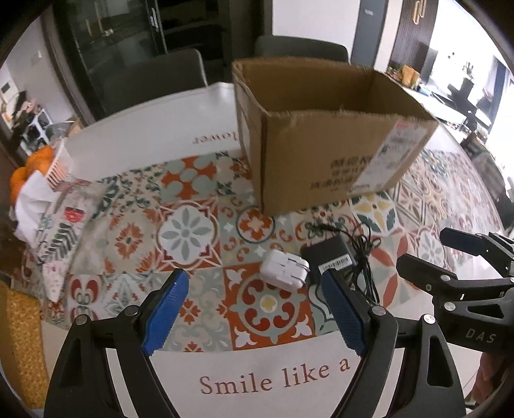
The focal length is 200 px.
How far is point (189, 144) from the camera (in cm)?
33.4
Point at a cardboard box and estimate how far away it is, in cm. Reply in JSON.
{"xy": [327, 131], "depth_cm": 14.1}
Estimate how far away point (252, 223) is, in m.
0.26
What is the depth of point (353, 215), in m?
0.26
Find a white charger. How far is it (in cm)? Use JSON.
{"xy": [284, 270], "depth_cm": 18.1}
